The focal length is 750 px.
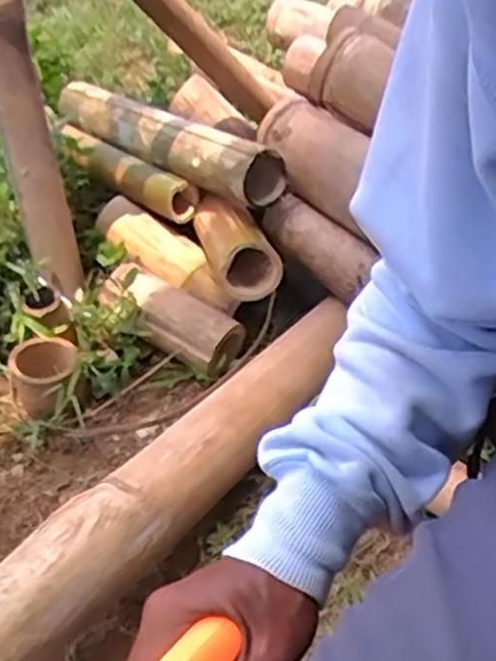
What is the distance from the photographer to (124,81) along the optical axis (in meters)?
1.370

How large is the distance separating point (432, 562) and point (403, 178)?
0.594ft

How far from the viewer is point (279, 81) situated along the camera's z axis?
127.4 centimetres

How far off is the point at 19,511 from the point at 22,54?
478 millimetres

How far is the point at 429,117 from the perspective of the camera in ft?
1.099

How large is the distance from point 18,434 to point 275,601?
56.5 centimetres

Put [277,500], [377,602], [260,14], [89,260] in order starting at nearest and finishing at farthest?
[377,602]
[277,500]
[89,260]
[260,14]

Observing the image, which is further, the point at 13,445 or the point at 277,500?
the point at 13,445

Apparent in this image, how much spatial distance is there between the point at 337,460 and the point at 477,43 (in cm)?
20.5

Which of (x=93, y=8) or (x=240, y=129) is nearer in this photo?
(x=240, y=129)

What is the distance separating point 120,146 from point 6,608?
2.332 ft

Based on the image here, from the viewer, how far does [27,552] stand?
0.583 metres

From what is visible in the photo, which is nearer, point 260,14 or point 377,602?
point 377,602

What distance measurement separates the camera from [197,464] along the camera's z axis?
2.302ft

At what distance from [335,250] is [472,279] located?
57.0cm

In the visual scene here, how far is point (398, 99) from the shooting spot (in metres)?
0.367

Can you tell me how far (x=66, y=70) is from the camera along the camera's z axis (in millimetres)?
1309

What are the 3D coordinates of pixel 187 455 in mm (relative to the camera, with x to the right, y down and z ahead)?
(-58, 120, 703)

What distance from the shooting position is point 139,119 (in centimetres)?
103.9

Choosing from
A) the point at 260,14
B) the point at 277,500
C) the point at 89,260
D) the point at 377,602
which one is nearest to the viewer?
the point at 377,602

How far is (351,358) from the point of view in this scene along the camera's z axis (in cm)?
42.5

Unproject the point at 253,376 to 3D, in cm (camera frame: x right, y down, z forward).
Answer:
(0.6, 5.2, 81.9)

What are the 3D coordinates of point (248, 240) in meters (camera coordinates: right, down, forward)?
(0.000, -0.102, 0.895)
